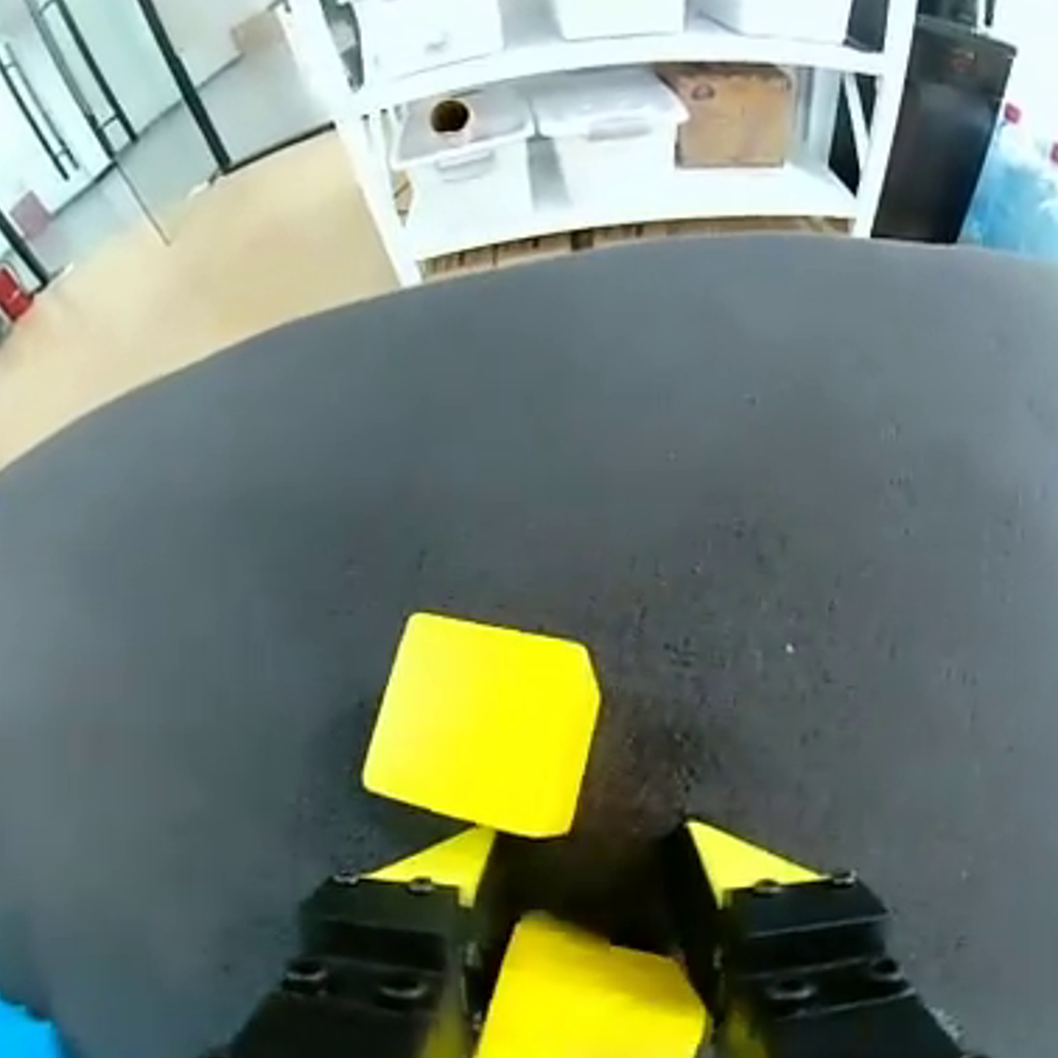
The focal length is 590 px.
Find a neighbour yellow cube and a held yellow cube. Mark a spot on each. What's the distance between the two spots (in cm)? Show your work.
Neighbour yellow cube: at (482, 726), depth ≈ 8.6 cm
Held yellow cube: at (572, 1037), depth ≈ 7.6 cm
Difference across the image ≈ 5.2 cm
Depth difference = 8.6 − 7.6 = 1.0 cm
Straight-line distance = √(difference across the image² + depth difference²) = √(5.2² + 1.0²) = 5.3 cm
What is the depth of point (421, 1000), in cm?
6.2
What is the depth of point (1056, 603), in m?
0.113
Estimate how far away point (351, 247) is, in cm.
137.7
